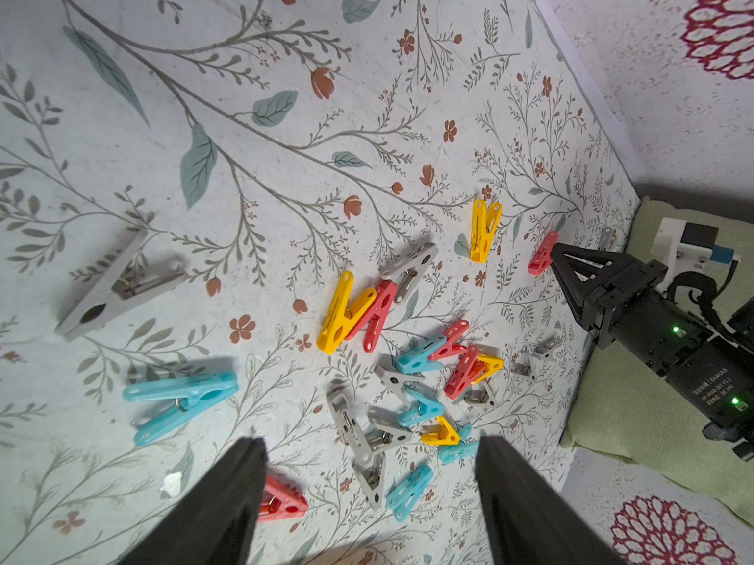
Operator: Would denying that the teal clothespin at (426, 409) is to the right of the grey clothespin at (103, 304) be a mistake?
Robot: yes
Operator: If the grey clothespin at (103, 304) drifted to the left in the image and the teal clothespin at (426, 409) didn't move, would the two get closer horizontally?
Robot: no
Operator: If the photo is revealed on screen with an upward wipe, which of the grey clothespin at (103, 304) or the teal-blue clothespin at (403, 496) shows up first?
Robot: the teal-blue clothespin
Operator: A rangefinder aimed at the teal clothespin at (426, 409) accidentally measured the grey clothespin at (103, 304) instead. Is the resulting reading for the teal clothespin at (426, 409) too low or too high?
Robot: too low
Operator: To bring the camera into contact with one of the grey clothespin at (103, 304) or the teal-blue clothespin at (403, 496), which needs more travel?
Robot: the teal-blue clothespin
